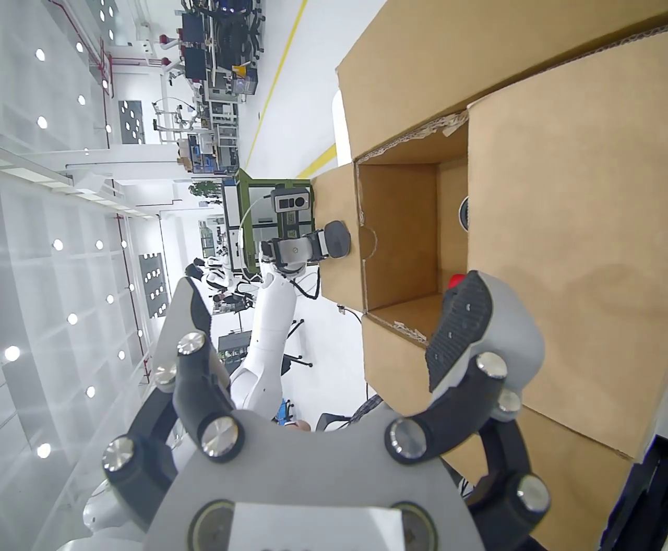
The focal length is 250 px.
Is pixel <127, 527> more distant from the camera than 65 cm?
no

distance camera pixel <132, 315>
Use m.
6.119 m

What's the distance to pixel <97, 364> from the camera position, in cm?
481.2 cm

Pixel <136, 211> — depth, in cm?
604.9 cm

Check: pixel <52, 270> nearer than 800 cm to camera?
yes

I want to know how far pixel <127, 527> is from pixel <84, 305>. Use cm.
635.9 cm

